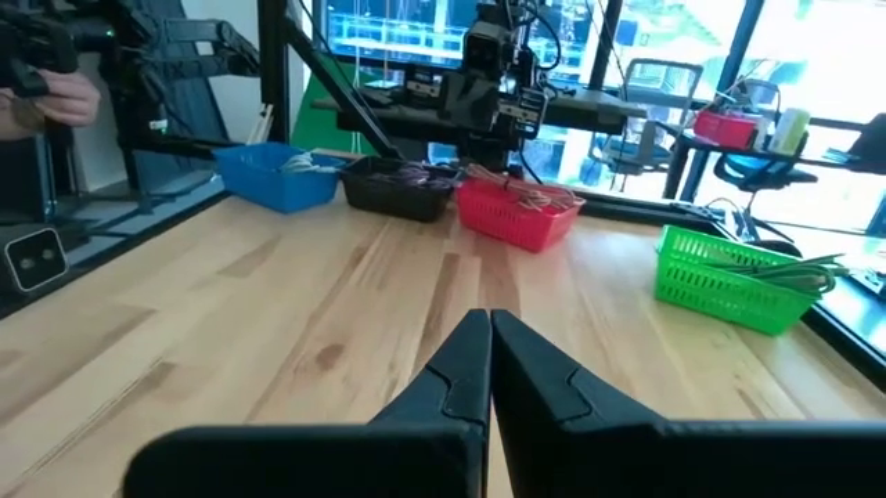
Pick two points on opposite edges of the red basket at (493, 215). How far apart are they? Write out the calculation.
Real span ≈ 15.3 cm
Opposite edges: (457, 202), (567, 232)
Apparent span = √((567 − 457)² + (232 − 202)²) = 114 px
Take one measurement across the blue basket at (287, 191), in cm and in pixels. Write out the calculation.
Real span ≈ 17.1 cm
Opposite edges: (215, 155), (334, 195)
Apparent span = √((334 − 215)² + (195 − 155)²) = 126 px
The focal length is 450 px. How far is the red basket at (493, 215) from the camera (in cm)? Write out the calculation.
Distance = focal length × real span / apparent span = 450 × 15.3 / 114 = 60.4 cm
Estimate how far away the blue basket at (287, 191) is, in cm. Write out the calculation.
Distance = focal length × real span / apparent span = 450 × 17.1 / 126 = 61.1 cm
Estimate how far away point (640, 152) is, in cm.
296.9
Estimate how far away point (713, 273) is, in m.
0.460
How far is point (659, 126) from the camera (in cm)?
278.2
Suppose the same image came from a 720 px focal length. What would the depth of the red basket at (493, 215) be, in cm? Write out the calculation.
Distance = focal length × real span / apparent span = 720 × 15.3 / 114 = 96.6 cm
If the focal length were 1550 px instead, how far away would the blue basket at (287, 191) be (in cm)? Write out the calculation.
Distance = focal length × real span / apparent span = 1550 × 17.1 / 126 = 210.4 cm
